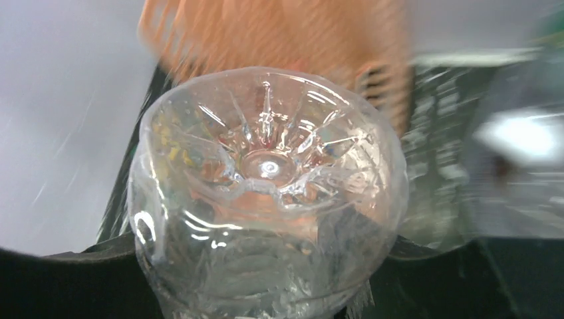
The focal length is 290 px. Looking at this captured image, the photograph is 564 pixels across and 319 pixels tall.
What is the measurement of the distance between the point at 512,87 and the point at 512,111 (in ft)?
0.124

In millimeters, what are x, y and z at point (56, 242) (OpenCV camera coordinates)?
(-588, 208, 743)

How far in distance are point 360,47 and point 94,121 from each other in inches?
27.21

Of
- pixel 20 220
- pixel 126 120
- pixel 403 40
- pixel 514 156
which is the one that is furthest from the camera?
pixel 126 120

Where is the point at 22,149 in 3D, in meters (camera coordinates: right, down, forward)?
(-0.587, -0.030, 0.646)

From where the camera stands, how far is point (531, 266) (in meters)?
0.032

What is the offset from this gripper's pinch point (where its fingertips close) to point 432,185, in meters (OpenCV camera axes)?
(0.236, 0.017, 0.285)

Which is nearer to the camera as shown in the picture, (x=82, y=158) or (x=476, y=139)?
(x=476, y=139)

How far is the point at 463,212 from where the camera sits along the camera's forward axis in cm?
40.6

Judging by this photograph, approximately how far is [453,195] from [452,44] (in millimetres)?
234

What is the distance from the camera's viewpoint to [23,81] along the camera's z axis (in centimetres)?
62.1

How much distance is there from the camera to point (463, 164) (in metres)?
0.421

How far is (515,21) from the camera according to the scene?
0.398 m

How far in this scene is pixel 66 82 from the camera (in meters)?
0.686

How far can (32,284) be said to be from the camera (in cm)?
3.9

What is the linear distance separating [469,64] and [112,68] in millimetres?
815

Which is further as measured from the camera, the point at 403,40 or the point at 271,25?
the point at 403,40

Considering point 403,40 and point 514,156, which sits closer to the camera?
point 514,156

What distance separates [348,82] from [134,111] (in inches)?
25.10

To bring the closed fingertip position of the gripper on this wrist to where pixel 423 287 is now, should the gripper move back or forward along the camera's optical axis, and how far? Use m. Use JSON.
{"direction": "back", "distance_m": 0.103}

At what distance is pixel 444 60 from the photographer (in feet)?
1.535

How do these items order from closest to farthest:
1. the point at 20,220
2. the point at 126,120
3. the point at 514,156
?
the point at 514,156 < the point at 20,220 < the point at 126,120

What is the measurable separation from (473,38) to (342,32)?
198 millimetres

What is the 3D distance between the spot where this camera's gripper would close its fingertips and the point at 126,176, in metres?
0.759

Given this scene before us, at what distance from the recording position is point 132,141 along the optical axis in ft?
2.713

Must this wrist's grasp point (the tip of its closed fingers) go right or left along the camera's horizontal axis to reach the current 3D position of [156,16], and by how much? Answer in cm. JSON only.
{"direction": "left", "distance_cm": 17.2}

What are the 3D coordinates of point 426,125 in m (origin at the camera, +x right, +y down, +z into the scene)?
(0.230, -0.058, 0.458)
